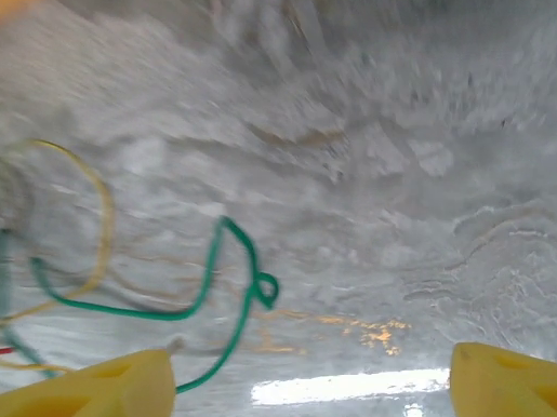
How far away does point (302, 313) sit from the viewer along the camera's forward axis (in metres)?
0.17

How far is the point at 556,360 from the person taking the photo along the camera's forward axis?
0.14m

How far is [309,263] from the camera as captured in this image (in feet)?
0.55

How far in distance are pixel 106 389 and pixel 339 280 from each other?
0.344 feet

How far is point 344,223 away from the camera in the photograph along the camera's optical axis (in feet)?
0.53

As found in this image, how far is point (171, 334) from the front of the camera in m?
0.20

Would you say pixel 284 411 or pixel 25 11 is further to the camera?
pixel 25 11

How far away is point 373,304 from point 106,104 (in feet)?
0.49

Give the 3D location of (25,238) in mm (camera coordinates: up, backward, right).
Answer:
(-16, -232, -134)

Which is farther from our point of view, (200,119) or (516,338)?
(200,119)

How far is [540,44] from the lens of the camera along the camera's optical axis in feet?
0.42

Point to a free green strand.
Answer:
(265, 291)

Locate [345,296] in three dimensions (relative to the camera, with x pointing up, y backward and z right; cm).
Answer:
(-3.5, -16.4, 2.6)

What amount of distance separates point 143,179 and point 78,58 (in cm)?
6.5

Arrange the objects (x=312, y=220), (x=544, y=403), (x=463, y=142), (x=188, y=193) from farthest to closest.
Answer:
1. (x=188, y=193)
2. (x=312, y=220)
3. (x=463, y=142)
4. (x=544, y=403)

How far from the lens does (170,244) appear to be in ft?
0.64

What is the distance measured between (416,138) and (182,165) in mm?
99

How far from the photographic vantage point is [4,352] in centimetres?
25.2
